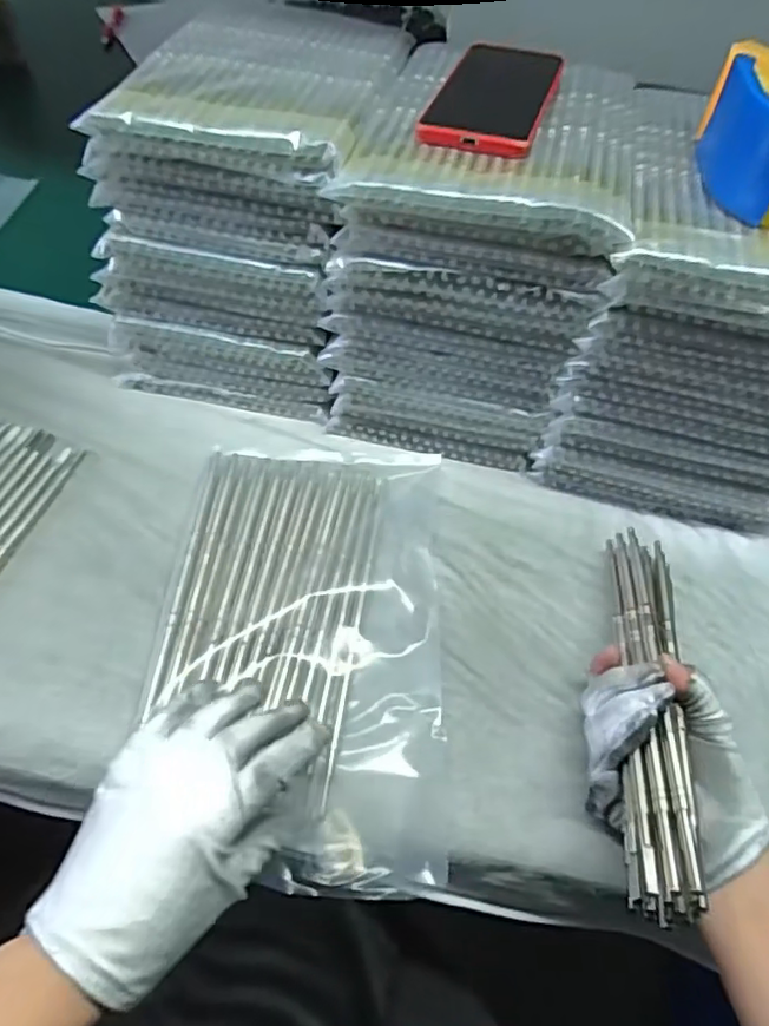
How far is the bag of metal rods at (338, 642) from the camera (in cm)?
46.5
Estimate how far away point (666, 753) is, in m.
0.398
